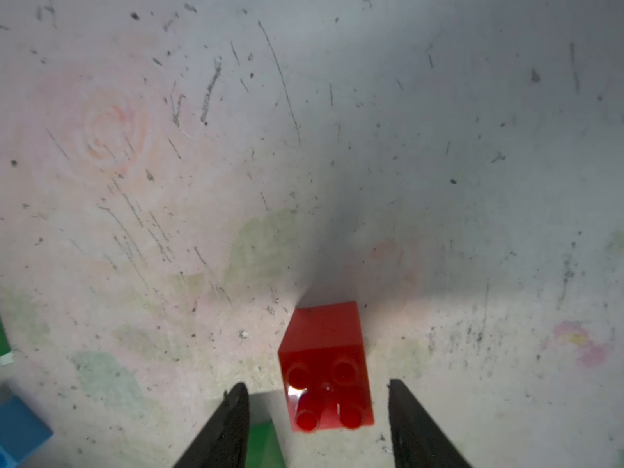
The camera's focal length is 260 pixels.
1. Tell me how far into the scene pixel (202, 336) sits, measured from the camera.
14.3 cm.
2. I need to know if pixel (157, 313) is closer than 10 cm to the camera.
No.
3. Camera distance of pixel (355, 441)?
13.9 cm.
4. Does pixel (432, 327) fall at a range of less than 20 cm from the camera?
Yes.
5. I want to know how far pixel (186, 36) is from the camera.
12.6 cm.
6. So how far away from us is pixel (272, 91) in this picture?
12.5 cm.
